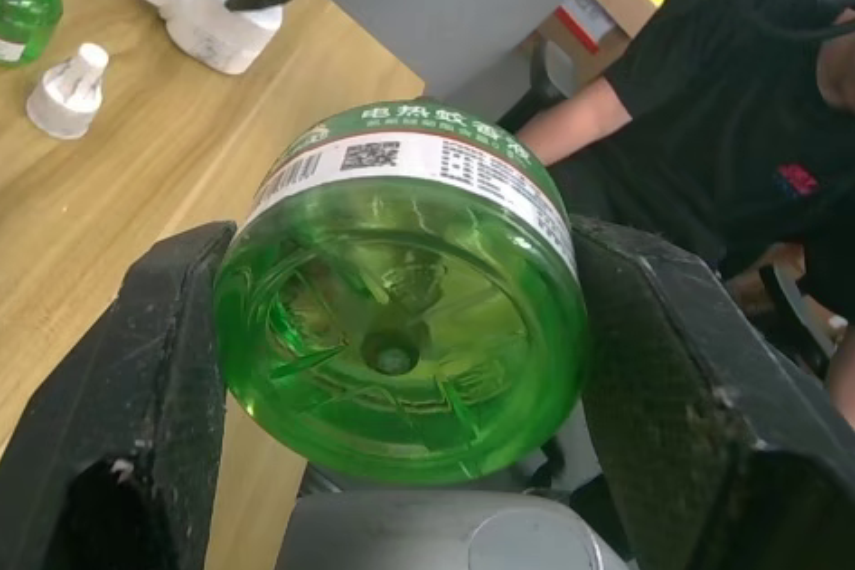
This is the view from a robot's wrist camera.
I'd like to know the width of the green bottle at 396,279.
approximately 4.2 cm
What's the distance to the green bottle at 396,279 from the camera position?
approximately 8.1 cm
